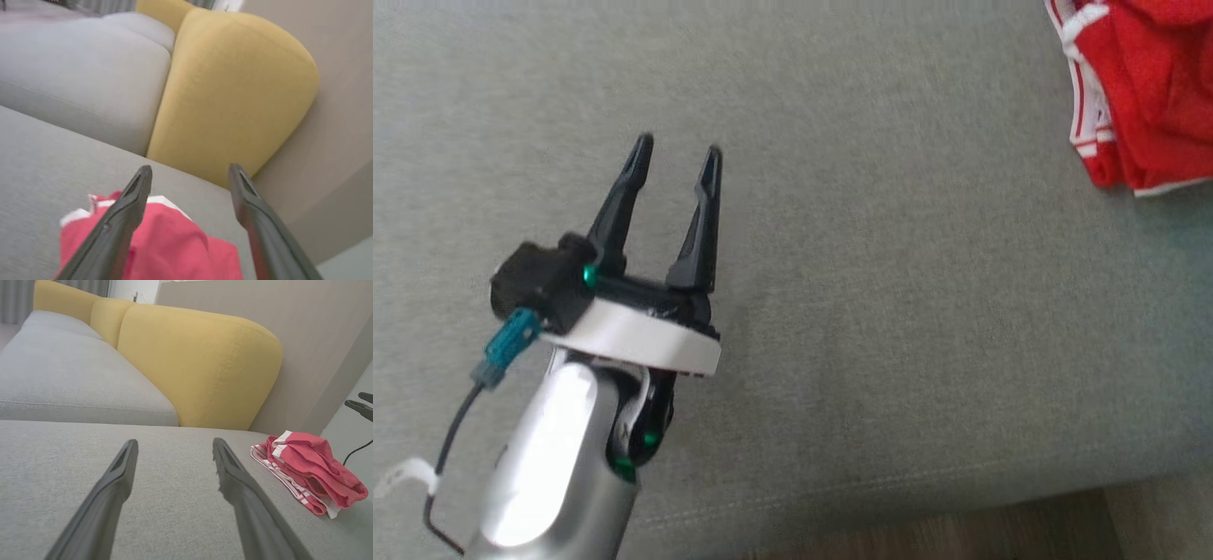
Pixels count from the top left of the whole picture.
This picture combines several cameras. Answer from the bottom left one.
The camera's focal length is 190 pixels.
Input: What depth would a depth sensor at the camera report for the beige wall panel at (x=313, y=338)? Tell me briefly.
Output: I'd estimate 68.0 centimetres.
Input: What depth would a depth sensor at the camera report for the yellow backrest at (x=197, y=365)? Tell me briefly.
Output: I'd estimate 66.7 centimetres.
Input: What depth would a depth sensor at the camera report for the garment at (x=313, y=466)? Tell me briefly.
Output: I'd estimate 32.6 centimetres.
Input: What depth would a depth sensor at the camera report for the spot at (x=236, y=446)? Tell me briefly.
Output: I'd estimate 44.0 centimetres.
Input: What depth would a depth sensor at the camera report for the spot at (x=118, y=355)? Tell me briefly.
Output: I'd estimate 103.1 centimetres.
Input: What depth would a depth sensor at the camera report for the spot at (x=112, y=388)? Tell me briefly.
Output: I'd estimate 56.6 centimetres.
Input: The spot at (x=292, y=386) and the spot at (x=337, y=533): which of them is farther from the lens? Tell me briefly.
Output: The spot at (x=292, y=386) is further away.
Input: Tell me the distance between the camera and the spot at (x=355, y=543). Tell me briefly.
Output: The depth is 28.8 centimetres.
